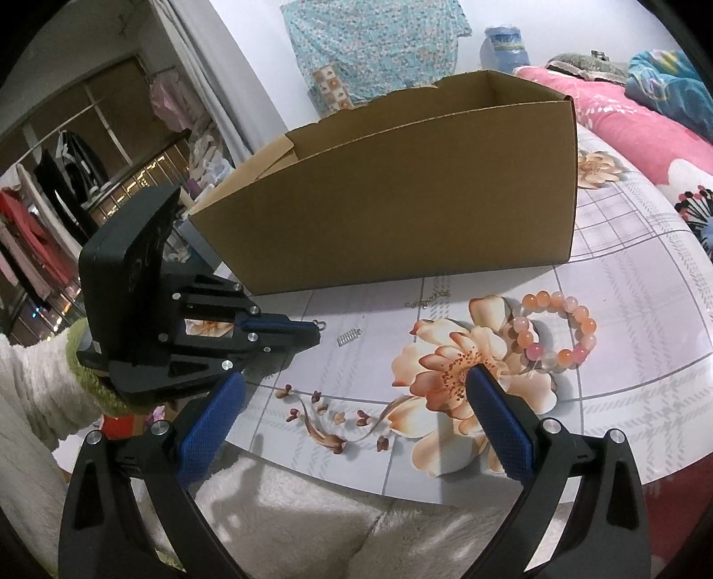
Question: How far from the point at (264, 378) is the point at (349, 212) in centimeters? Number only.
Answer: 13.8

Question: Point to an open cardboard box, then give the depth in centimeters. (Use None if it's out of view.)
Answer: (400, 196), 14.9 centimeters

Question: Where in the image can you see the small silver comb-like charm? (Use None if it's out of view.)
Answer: (348, 337)

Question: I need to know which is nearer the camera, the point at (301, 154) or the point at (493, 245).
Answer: point at (493, 245)

